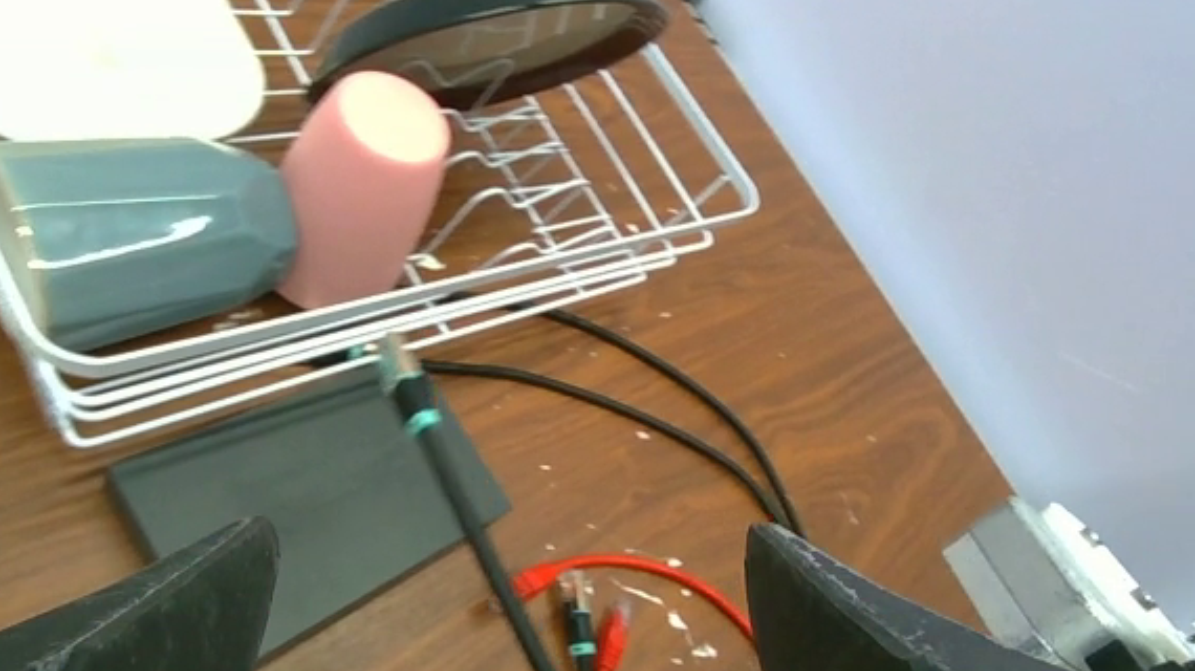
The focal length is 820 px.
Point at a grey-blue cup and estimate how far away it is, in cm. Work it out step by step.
Position in the image: (131, 229)
Edges: (1, 248), (294, 240)
Size in pixels = sqrt((294 - 1)^2 + (248 - 240)^2) = 293 px
Physical size ≈ 11.0 cm
Depth = focal length * physical size / size in pixels = 820 * 11.0 / 293 = 30.8 cm
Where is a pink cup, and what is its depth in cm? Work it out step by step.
Position in the image: (367, 177)
Edges: (282, 165), (426, 223)
Size in pixels = sqrt((426 - 282)^2 + (223 - 165)^2) = 155 px
Physical size ≈ 6.9 cm
Depth = focal length * physical size / size in pixels = 820 * 6.9 / 155 = 36.5 cm
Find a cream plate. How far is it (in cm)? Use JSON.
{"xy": [68, 19], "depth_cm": 40.0}
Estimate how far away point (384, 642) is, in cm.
37.8
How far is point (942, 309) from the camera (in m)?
0.791
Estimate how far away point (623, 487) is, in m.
0.493
